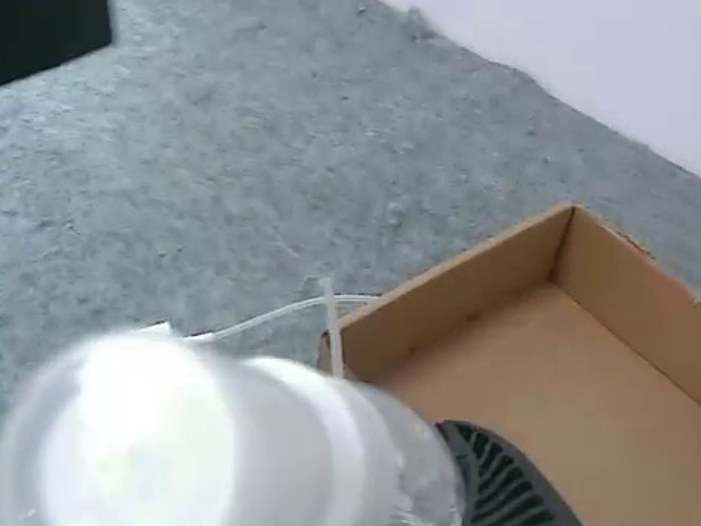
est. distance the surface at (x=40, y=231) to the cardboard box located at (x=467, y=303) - 22.7cm
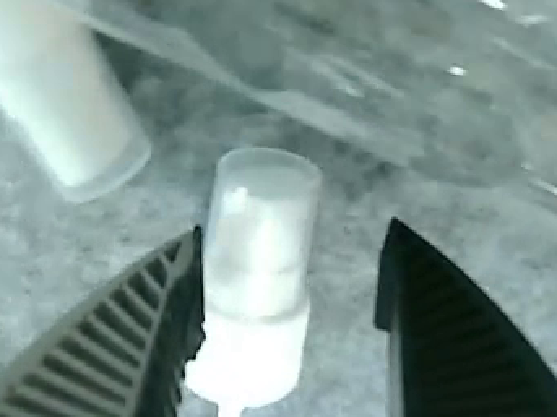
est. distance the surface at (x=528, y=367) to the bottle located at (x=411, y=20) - 5.9cm
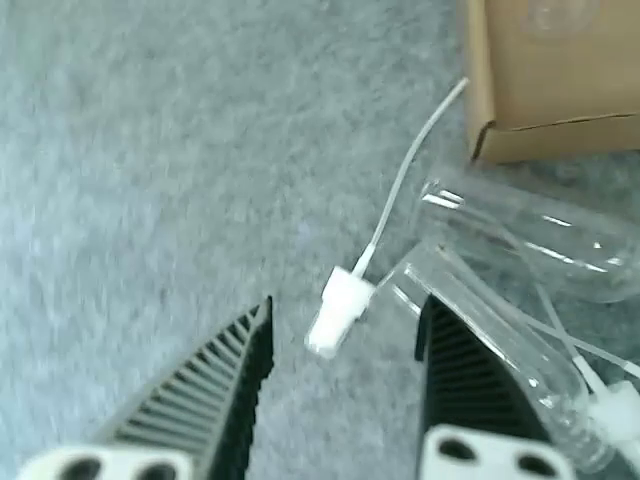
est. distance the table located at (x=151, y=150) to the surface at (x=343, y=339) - 15.5cm
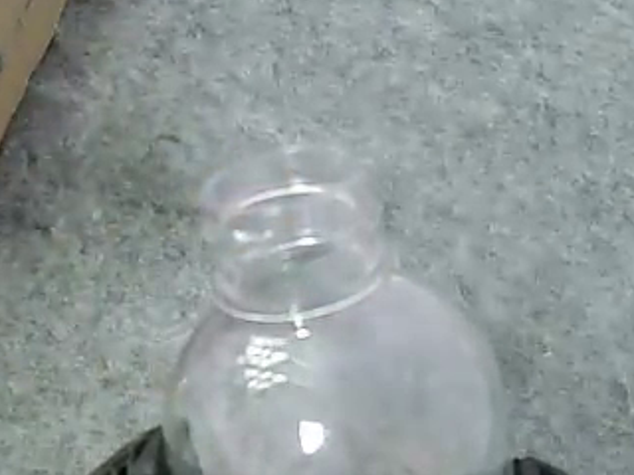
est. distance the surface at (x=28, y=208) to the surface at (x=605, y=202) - 18.9cm
